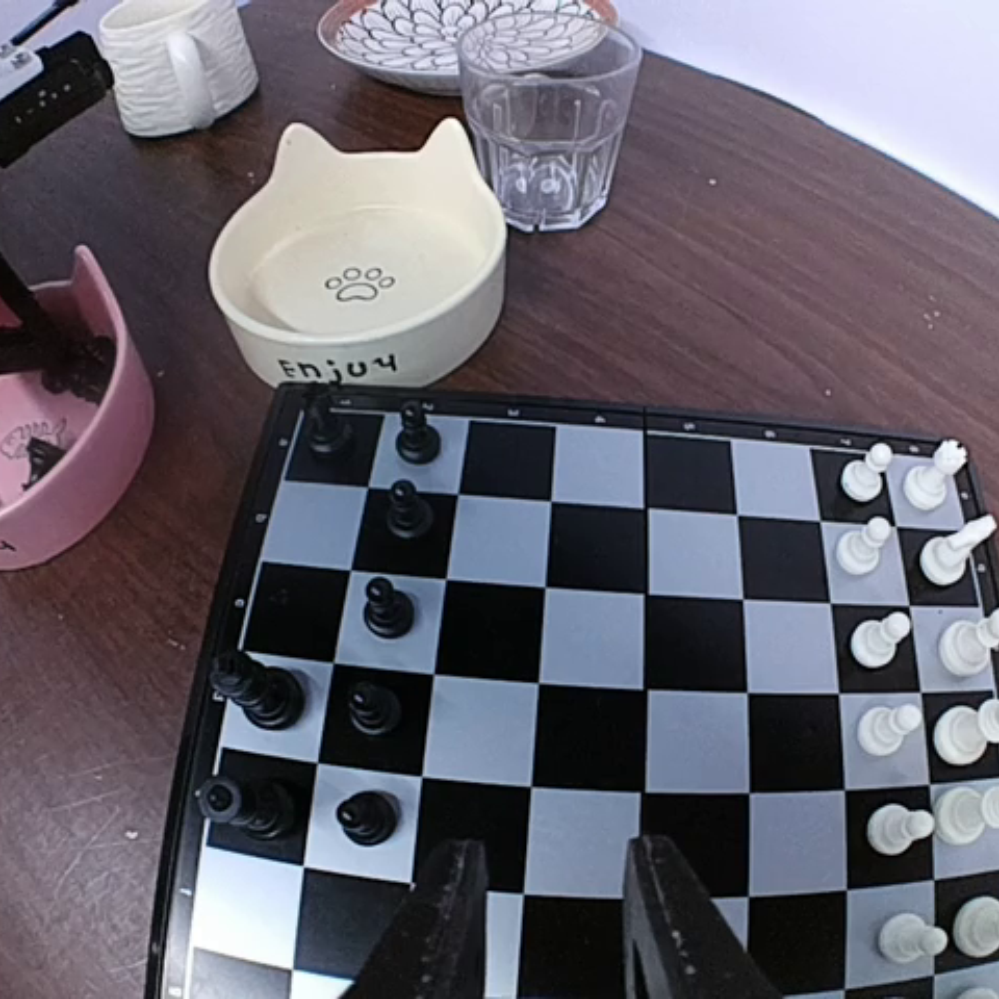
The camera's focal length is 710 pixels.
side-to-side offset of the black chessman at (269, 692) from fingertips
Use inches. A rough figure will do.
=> 3 inches to the left
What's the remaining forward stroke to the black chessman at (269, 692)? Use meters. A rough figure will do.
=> 0.08 meters
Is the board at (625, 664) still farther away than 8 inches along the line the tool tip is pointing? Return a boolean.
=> False
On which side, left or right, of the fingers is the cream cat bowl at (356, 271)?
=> Left
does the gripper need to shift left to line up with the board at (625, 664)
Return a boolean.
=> False
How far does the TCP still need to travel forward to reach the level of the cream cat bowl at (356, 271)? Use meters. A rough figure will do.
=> 0.25 meters
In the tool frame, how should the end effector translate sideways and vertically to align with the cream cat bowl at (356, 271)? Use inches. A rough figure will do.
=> 3 inches to the left; 2 inches up
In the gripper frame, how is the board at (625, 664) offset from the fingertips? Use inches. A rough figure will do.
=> 1 inch to the right; 2 inches down; 4 inches forward
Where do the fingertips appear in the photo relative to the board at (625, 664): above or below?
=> Below
